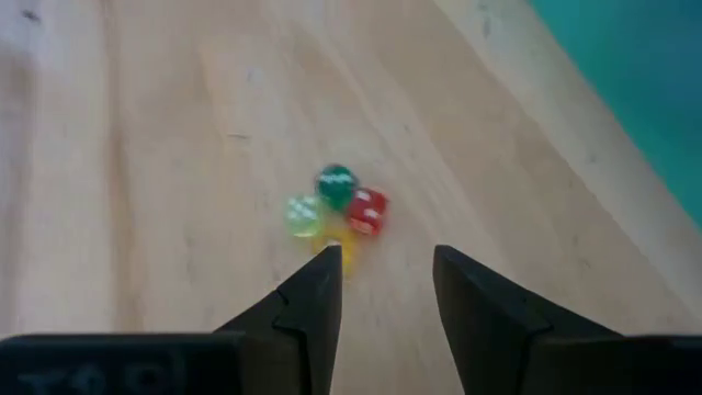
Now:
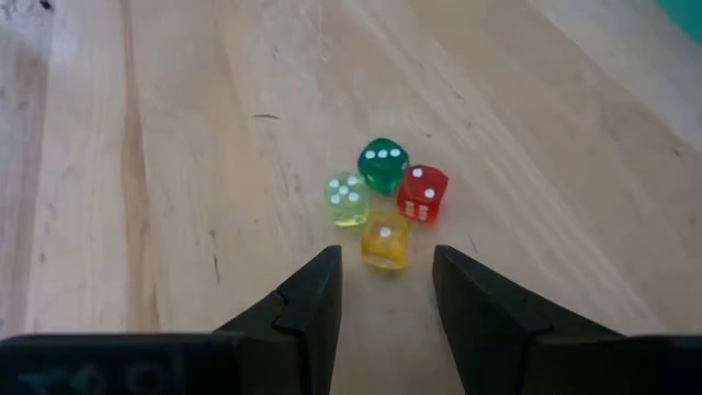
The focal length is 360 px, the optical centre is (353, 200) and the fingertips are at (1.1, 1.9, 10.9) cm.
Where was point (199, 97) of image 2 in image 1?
[178, 114]
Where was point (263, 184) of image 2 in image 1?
[234, 199]
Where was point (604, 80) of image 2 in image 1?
[524, 122]
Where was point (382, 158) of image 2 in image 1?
[335, 181]
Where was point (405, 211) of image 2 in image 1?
[352, 226]
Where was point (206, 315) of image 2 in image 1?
[182, 313]
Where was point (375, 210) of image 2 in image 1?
[327, 224]
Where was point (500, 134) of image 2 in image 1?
[436, 163]
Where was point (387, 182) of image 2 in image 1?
[339, 201]
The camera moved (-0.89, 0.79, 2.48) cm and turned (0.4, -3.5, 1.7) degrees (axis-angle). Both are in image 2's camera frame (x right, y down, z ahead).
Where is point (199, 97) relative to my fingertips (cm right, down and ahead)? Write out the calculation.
In image 1: (178, 114)
Lens distortion: small
With the camera's turn undone = (178, 114) rotated by (-0.4, 3.5, -1.7) degrees = (202, 124)
Shift in y = 124 - 97 = 27 px
Pixels from centre = 124 - 200 = -76 px
Depth = (focal length * move down - pixels from centre * move ahead) / shift = (360 * 0.79 - (-76) * 2.48) / 27 = (284.4 - (-188.48)) / 27 = 472.88 / 27 = 17.5 cm
Right of the camera = (x - centre x) * depth / focal length = (199 - 353) * 17.5 / 360 = -7.5 cm
Down from the camera = (y - centre y) * depth / focal length = (97 - 200) * 17.5 / 360 = -5.0 cm
Offset = (right, down, depth) - fingertips = (-7.5, -5.0, 17.5) - (1.1, 1.9, 10.9) = (-8.6, -6.9, 6.6) cm
Is that point where the fingertips would close? no
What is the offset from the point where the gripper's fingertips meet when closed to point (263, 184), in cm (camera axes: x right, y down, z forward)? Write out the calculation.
In image 1: (234, 199)
Lens distortion: small
With the camera's turn undone = (234, 199) rotated by (-0.4, 3.5, -1.7) degrees = (258, 205)
Shift in y = 205 - 184 = 21 px
Pixels from centre = 205 - 200 = 5 px
Depth = (focal length * move down - pixels from centre * move ahead) / shift = (360 * 0.79 - 5 * 2.48) / 21 = (284.4 - 12.4) / 21 = 272 / 21 = 13.0 cm
Right of the camera = (x - centre x) * depth / focal length = (263 - 353) * 13.0 / 360 = -3.2 cm
Down from the camera = (y - centre y) * depth / focal length = (184 - 200) * 13.0 / 360 = -0.6 cm
Offset = (right, down, depth) - fingertips = (-3.2, -0.6, 13.0) - (1.1, 1.9, 10.9) = (-4.3, -2.5, 2.1) cm
Is that point where the fingertips would close? no
